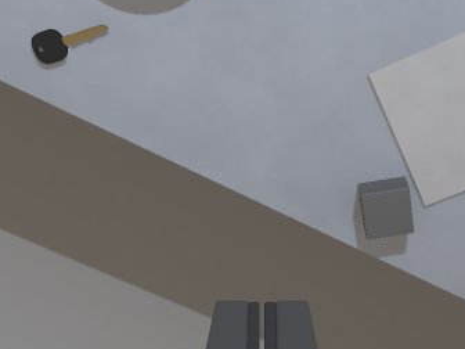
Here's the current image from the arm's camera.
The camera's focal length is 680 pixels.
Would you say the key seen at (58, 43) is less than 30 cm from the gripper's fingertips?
No.
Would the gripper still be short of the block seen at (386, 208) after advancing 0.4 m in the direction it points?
No.
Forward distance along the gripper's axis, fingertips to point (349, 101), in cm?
32.6
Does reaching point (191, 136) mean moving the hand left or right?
left
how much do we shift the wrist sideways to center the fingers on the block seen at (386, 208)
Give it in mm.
right by 82
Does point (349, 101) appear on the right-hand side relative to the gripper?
Yes.
